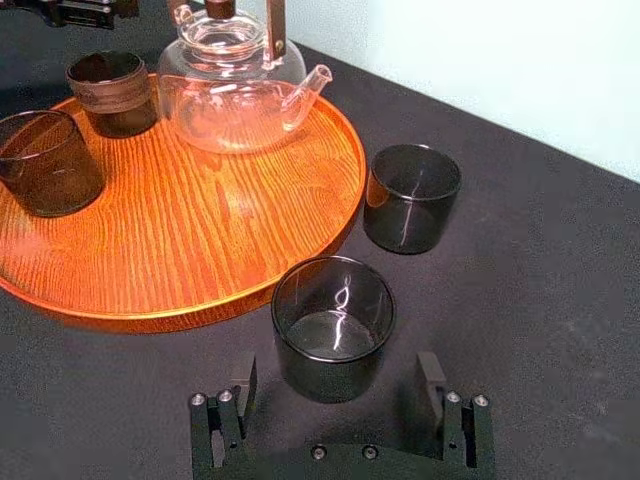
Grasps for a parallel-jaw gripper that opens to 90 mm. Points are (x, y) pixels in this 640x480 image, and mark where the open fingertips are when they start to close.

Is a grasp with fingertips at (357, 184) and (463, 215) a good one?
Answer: Yes

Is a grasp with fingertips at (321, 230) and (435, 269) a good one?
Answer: No

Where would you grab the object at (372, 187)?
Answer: [[354, 186], [465, 212]]

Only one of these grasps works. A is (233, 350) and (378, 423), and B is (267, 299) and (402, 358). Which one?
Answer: B

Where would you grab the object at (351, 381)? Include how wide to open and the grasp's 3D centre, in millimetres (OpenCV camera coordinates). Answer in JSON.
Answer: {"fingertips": [[255, 323], [407, 338]], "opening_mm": 89, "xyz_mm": [5, 49, 229]}

